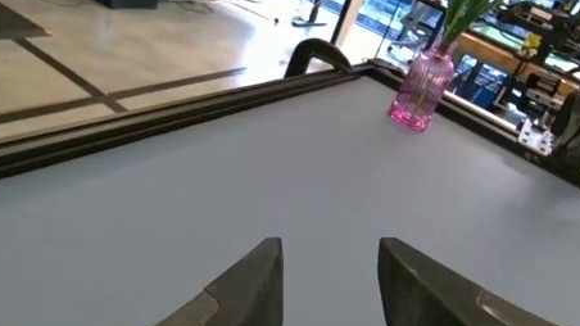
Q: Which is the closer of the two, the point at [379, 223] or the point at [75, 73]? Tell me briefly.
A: It's the point at [379, 223].
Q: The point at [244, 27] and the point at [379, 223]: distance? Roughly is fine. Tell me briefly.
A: Straight line: 403 centimetres.
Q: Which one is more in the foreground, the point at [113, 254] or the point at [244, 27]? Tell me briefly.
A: The point at [113, 254], I think.
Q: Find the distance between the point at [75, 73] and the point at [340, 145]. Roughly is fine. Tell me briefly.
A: It comes to 223 centimetres.
